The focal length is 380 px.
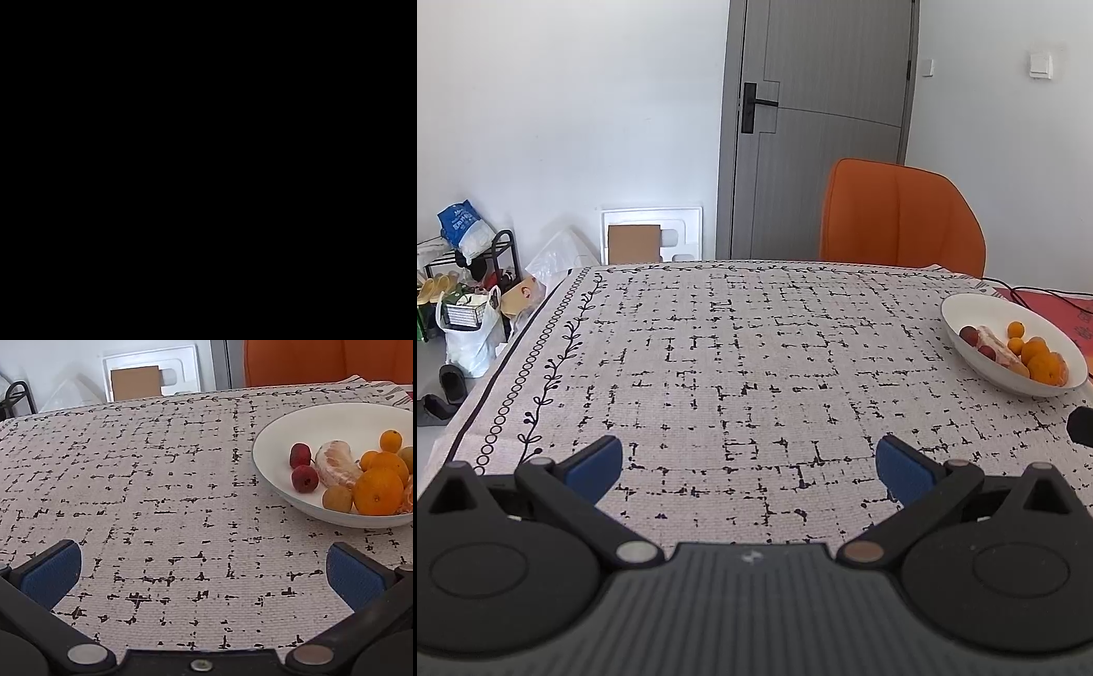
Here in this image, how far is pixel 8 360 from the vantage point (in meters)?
1.766

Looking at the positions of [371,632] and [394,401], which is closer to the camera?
[371,632]

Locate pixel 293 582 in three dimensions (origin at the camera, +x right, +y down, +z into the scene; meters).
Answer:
(0.061, 0.054, 0.268)

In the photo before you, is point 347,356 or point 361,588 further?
point 347,356

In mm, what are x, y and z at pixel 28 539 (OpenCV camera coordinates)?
(-170, 35, 342)

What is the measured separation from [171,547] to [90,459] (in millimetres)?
198

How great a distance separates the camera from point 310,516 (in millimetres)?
296

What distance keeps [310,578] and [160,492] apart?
0.583ft

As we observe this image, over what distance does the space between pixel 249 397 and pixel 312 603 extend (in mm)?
376

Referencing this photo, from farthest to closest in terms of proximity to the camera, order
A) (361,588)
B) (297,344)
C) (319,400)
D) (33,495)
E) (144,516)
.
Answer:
(297,344), (319,400), (33,495), (144,516), (361,588)

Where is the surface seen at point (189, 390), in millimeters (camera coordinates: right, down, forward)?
(-80, -558, 1771)

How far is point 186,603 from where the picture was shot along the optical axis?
0.872 feet

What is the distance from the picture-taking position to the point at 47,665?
5.5 cm

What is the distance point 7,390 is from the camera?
1.761m

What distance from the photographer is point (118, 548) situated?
0.320 m

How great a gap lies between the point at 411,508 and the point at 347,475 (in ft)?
0.223

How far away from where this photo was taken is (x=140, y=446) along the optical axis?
458 mm

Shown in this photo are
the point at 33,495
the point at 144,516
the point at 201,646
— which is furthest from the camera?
the point at 33,495

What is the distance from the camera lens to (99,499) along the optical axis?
38.1 centimetres

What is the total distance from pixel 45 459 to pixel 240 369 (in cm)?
142.8

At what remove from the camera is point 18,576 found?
91 millimetres

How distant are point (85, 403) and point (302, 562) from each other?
63.34 inches

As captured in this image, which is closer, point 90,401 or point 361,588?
point 361,588
